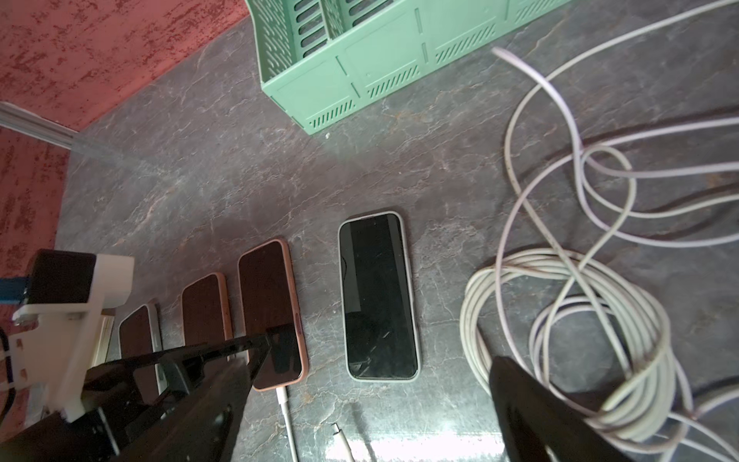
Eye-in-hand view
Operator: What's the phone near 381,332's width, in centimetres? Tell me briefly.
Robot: Best guess: 7.5 centimetres.
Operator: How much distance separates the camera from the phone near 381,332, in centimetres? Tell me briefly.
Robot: Depth: 25.0 centimetres.
